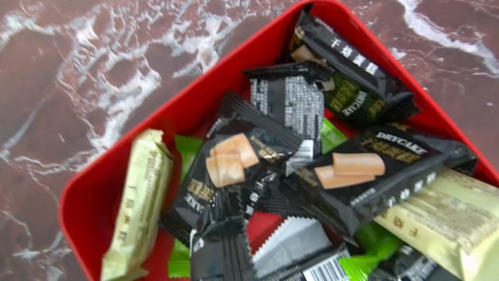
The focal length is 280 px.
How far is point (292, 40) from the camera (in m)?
0.162
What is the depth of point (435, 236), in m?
0.118
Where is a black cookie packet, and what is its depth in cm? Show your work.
Location: (416, 155)
Edge pixels: (311, 214), (438, 137)
Size in the image = √((438 − 311)² + (214 − 137)²) = 149 px
Actual size ≈ 7.2 cm
Distance = focal length × actual size ÷ size in the image = 280 × 7.2 ÷ 149 = 13.5 cm
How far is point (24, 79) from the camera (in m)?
0.223
